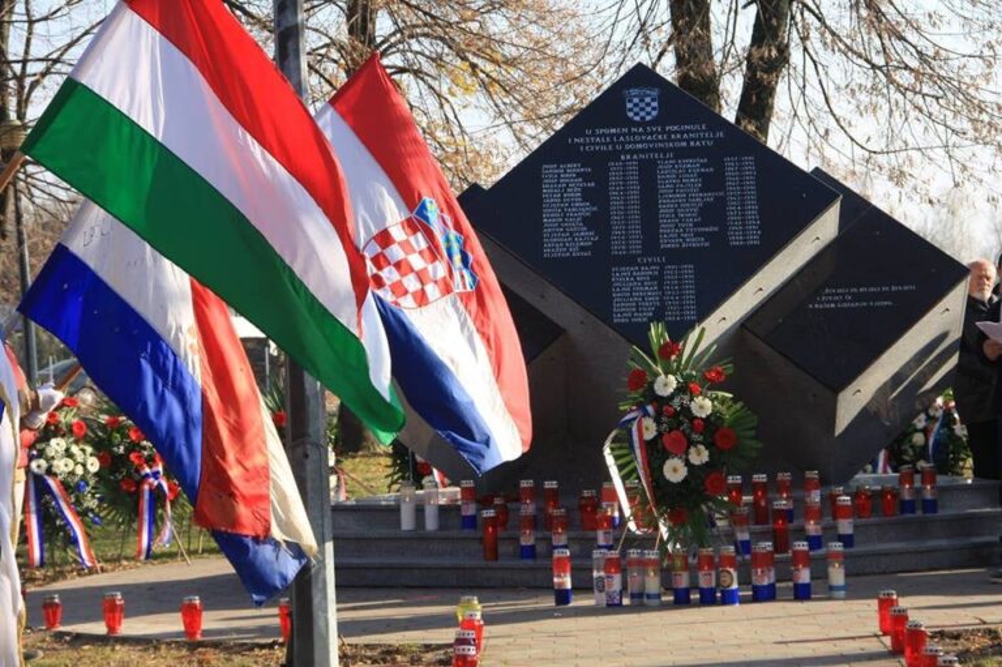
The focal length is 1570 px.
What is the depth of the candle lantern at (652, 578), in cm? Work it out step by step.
Edge pixels: (651, 550), (653, 605)
Real size ≈ 38.1 cm
Apparent size = √((653 − 651)² + (605 − 550)²) = 55 px
Depth = focal length × real size / apparent size = 1570 × 38.1 / 55 = 1087.6 cm
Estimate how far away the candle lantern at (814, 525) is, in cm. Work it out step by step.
Edge pixels: (811, 499), (814, 551)
Real size ≈ 38.7 cm
Apparent size = √((814 − 811)² + (551 − 499)²) = 52 px
Depth = focal length × real size / apparent size = 1570 × 38.7 / 52 = 1168.4 cm
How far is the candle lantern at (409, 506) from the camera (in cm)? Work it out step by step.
Edge pixels: (408, 482), (408, 531)
Real size ≈ 40.0 cm
Apparent size = 531 − 482 = 49 px
Depth = focal length × real size / apparent size = 1570 × 40.0 / 49 = 1281.6 cm
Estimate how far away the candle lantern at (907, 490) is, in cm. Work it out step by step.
Edge pixels: (905, 466), (908, 514)
Real size ≈ 38.4 cm
Apparent size = √((908 − 905)² + (514 − 466)²) = 48 px
Depth = focal length × real size / apparent size = 1570 × 38.4 / 48 = 1256.0 cm
